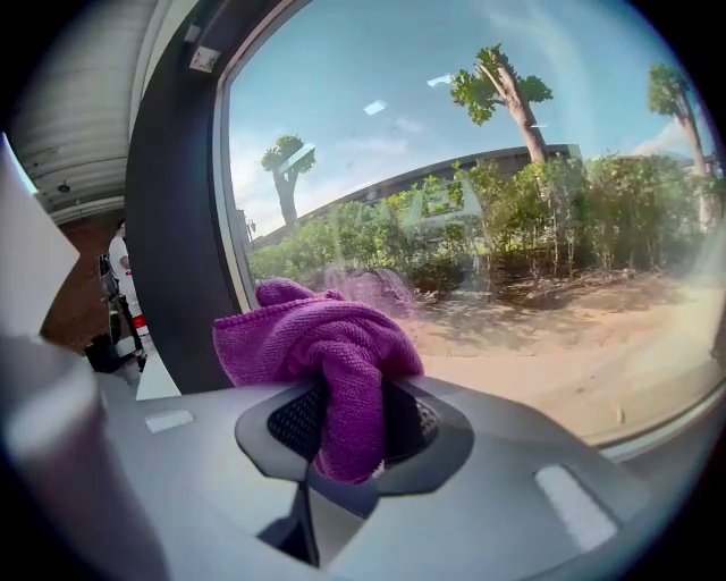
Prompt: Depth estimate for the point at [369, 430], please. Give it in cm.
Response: 7.0 cm.

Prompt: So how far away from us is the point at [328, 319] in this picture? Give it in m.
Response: 0.088 m.

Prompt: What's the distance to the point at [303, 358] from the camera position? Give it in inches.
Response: 3.3 in.

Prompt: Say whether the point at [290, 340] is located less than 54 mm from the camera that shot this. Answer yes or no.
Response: No.

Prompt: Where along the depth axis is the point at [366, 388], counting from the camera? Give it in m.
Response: 0.074 m.

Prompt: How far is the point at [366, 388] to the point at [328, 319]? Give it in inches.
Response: 1.6 in.

